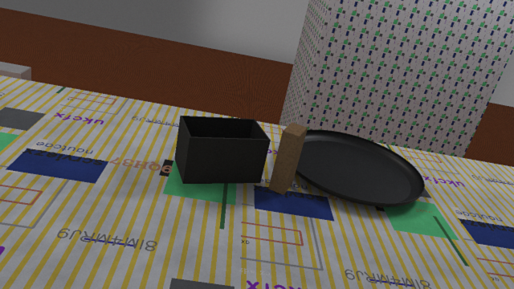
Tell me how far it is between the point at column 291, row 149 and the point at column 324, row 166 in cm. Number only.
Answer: 14.9
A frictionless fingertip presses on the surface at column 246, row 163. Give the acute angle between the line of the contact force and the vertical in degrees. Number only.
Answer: 90
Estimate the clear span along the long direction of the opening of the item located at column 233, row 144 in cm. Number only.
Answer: 11.3
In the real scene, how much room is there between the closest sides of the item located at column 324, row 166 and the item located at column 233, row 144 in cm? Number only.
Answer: 5.5
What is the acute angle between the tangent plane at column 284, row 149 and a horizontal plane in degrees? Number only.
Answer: 90
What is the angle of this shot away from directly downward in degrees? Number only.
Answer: 65
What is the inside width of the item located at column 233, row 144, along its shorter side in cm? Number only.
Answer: 6.7
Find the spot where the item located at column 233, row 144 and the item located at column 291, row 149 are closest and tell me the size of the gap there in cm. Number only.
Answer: 1.6
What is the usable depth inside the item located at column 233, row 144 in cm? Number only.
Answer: 7.1
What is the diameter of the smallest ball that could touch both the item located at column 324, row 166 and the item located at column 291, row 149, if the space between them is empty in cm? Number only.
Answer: 0.8
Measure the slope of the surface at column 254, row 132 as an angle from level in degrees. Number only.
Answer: 89
